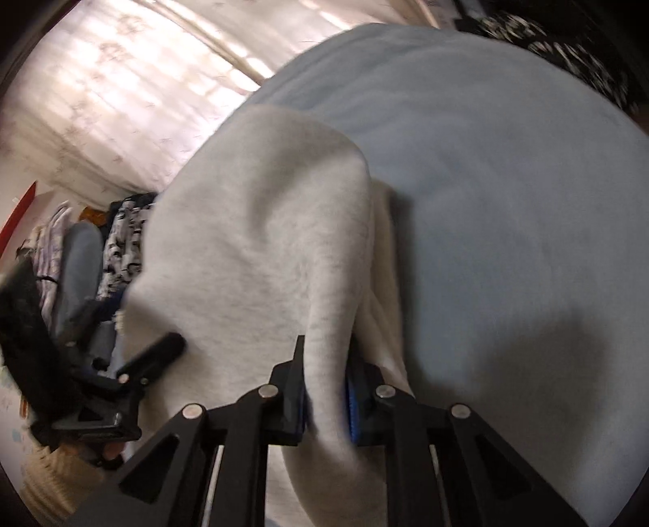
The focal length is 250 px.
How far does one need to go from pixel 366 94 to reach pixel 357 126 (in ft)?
0.31

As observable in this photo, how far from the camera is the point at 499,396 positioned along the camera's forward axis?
0.308ft

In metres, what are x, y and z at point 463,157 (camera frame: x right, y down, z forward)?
(0.113, -0.101, 0.163)

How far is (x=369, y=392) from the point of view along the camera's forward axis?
0.249 feet

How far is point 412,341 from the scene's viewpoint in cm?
13.9

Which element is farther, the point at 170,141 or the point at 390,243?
the point at 170,141

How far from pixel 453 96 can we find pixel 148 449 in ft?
1.14

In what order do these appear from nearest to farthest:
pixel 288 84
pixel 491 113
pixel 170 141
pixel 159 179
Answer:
pixel 491 113 → pixel 288 84 → pixel 170 141 → pixel 159 179

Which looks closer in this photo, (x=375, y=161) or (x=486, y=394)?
(x=486, y=394)

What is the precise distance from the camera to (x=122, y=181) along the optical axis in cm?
109.0

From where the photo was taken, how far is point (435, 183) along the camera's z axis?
173 millimetres

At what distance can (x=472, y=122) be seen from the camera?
0.547 ft

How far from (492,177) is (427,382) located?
5.86 inches

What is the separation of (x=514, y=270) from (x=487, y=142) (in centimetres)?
11.9

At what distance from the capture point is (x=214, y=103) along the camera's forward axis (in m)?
0.94

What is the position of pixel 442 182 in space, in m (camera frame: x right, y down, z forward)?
(0.091, -0.077, 0.169)

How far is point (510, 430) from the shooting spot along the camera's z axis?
0.08 metres
